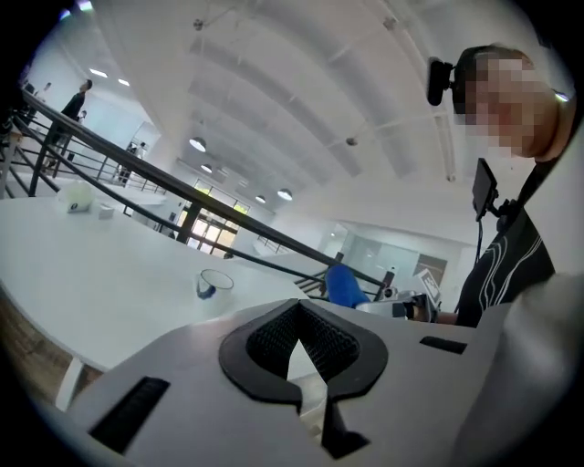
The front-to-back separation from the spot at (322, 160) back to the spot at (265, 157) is 0.82 m.
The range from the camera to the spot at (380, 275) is 4.13 m.
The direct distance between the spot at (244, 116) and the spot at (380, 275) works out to 6.63 m.
